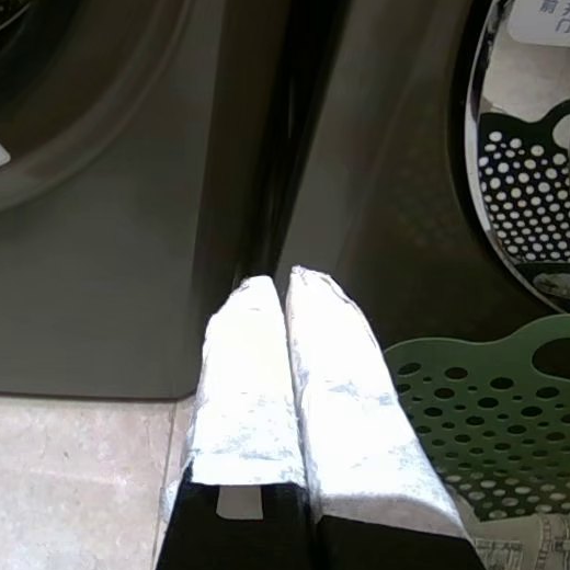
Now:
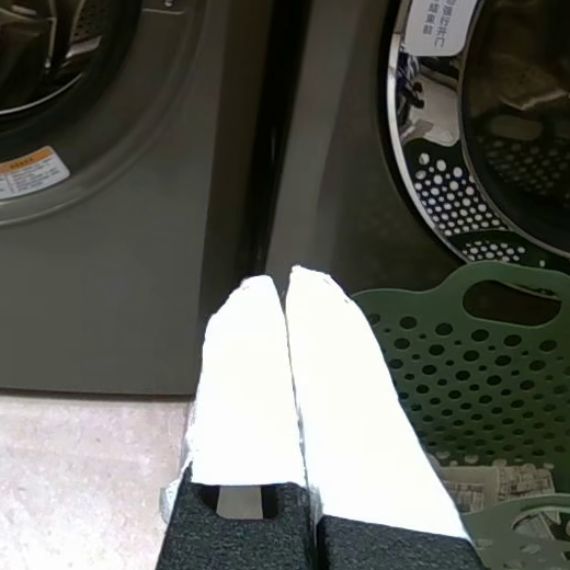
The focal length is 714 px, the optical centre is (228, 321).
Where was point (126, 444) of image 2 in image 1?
[99, 460]
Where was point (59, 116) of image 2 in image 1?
out of view
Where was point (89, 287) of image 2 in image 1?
[46, 294]
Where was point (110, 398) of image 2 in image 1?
[81, 398]
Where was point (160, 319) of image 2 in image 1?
[139, 328]
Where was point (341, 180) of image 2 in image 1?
[385, 192]
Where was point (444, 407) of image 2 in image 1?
[487, 457]
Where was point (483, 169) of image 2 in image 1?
out of view
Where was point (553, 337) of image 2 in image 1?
out of view
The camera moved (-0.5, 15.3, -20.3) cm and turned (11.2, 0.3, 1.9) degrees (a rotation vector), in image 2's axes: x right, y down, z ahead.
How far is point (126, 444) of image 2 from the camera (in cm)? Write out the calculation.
In image 1: (99, 460)
Lens distortion: small
Corrected for the turn = (99, 460) rotated by (-11.2, -0.3, -1.9) degrees = (95, 617)
Shift in y = 617 - 444 = 173 px
Pixels from centre = 617 - 321 = 296 px
Depth = (focal length · move down - pixels from centre · move ahead) / shift = (714 · 15.3 - 296 · (-20.3)) / 173 = (10924.2 - (-6008.8)) / 173 = 16933 / 173 = 97.9 cm
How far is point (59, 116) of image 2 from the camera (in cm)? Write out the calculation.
In image 1: out of view, so can't triangulate
Depth by eye ≈ 75.9 cm
